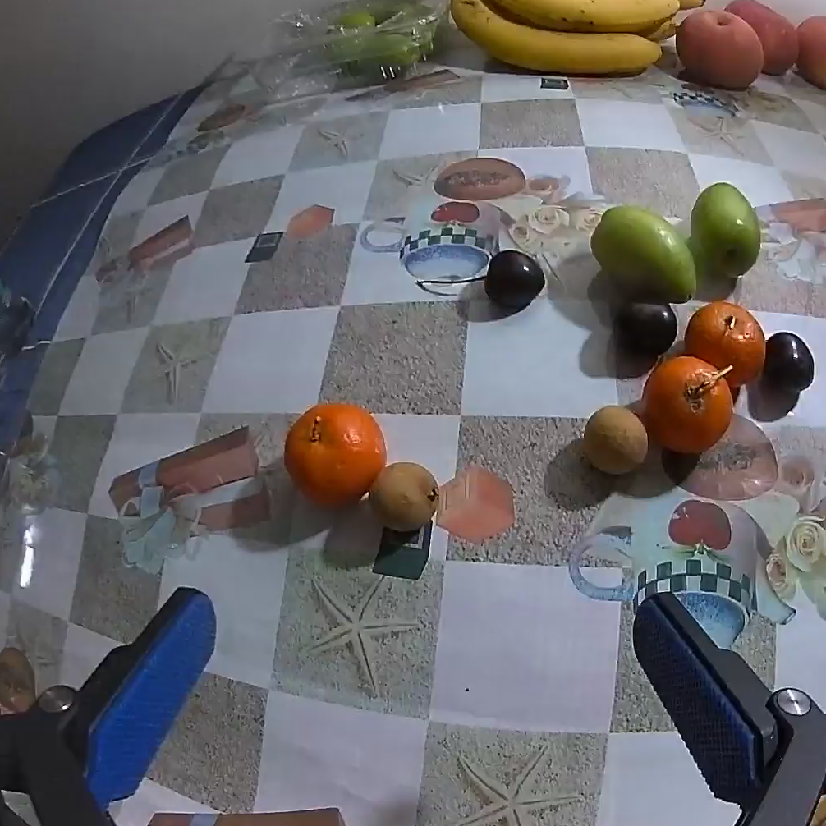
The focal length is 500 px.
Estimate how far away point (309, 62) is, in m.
0.330
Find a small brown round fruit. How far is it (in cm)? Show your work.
Position in the image: (404, 494)
Opposite edges: (403, 461), (403, 530)
Size in pixels = 530 - 461 = 69 px
Physical size ≈ 2.5 cm
Distance = focal length * physical size / size in pixels = 500 * 2.5 / 69 = 18.1 cm
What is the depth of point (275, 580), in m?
0.198
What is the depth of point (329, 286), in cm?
25.5
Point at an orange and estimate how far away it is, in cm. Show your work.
Position in the image: (336, 442)
Opposite edges: (334, 403), (334, 506)
Size in pixels = 506 - 403 = 103 px
Physical size ≈ 3.8 cm
Distance = focal length * physical size / size in pixels = 500 * 3.8 / 103 = 18.4 cm
